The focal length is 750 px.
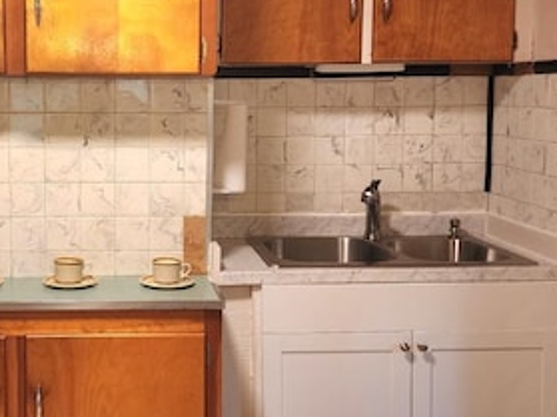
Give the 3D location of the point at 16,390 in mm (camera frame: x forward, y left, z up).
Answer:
(1922, 689, -484)

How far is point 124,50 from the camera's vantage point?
2.04 m

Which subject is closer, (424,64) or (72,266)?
(72,266)

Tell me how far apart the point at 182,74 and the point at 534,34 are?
51.3 inches

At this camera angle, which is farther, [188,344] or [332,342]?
[332,342]

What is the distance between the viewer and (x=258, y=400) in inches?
95.1

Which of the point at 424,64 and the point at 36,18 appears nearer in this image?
the point at 36,18

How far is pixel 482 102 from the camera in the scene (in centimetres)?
301

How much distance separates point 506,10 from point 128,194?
145 cm

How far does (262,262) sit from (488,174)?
1040 mm

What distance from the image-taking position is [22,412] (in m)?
1.93

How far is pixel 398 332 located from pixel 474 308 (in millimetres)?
248

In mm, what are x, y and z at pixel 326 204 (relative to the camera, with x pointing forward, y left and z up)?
(2954, -173, 17)

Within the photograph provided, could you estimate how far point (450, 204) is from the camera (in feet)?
9.99

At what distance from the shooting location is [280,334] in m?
2.39

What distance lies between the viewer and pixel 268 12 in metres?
2.58

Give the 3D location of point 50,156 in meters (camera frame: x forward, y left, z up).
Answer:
(2.20, 0.69, 0.16)

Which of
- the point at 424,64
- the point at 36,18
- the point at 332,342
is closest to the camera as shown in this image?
the point at 36,18

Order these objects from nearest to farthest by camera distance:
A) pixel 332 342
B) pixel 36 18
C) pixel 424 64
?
pixel 36 18 → pixel 332 342 → pixel 424 64

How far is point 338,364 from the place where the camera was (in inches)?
96.1

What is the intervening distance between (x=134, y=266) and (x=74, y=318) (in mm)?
358

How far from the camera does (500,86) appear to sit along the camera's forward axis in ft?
9.68

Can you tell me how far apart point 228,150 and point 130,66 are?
1.91ft
